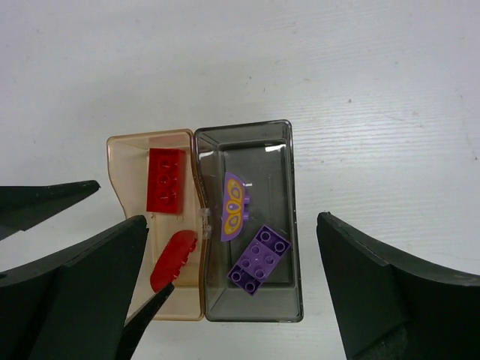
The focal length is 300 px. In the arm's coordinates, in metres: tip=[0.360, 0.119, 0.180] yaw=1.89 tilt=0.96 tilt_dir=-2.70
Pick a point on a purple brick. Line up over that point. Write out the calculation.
Purple brick: pixel (259, 265)
Where the gripper would land: (263, 212)
Gap right in the image ~ -0.002 m
Gap up in the image ~ -0.049 m
Image right, in the arm's axes = (cos(yaw), sin(yaw)) = (cos(1.89), sin(1.89)) = (-0.314, 0.949)
Image up, in the arm's axes = (-sin(yaw), cos(yaw)) = (-0.949, -0.314)
Move = gap right * image right + gap up * image up = -0.002 * (-0.314, 0.949) + (-0.049) * (-0.949, -0.314) = (0.047, 0.013) m
Goal = tip + move = (0.360, 0.119) + (0.047, 0.013) = (0.407, 0.132) m
Length of the move = sqrt(0.047**2 + 0.013**2) = 0.049 m
Lined up before the move (within 0.02 m)? 0.049 >= 0.02, so no
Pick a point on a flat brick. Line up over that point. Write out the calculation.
Flat brick: pixel (166, 181)
Where the gripper would land: (263, 212)
Gap right in the image ~ -0.092 m
Gap up in the image ~ 0.033 m
Image right, in the arm's axes = (cos(yaw), sin(yaw)) = (cos(1.89), sin(1.89)) = (-0.314, 0.949)
Image up, in the arm's axes = (-sin(yaw), cos(yaw)) = (-0.949, -0.314)
Move = gap right * image right + gap up * image up = -0.092 * (-0.314, 0.949) + 0.033 * (-0.949, -0.314) = (-0.002, -0.098) m
Goal = tip + move = (0.360, 0.119) + (-0.002, -0.098) = (0.358, 0.021) m
Length of the move = sqrt((-0.002)**2 + (-0.098)**2) = 0.098 m
Lined up before the move (within 0.02 m)? 0.098 >= 0.02, so no
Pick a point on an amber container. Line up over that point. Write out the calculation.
Amber container: pixel (121, 154)
Where the gripper would land: (263, 212)
Gap right in the image ~ -0.123 m
Gap up in the image ~ 0.055 m
Image right, in the arm's axes = (cos(yaw), sin(yaw)) = (cos(1.89), sin(1.89)) = (-0.314, 0.949)
Image up, in the arm's axes = (-sin(yaw), cos(yaw)) = (-0.949, -0.314)
Move = gap right * image right + gap up * image up = -0.123 * (-0.314, 0.949) + 0.055 * (-0.949, -0.314) = (-0.014, -0.134) m
Goal = tip + move = (0.360, 0.119) + (-0.014, -0.134) = (0.346, -0.015) m
Length of the move = sqrt((-0.014)**2 + (-0.134)**2) = 0.135 m
Lined up before the move (within 0.02 m)? 0.135 >= 0.02, so no
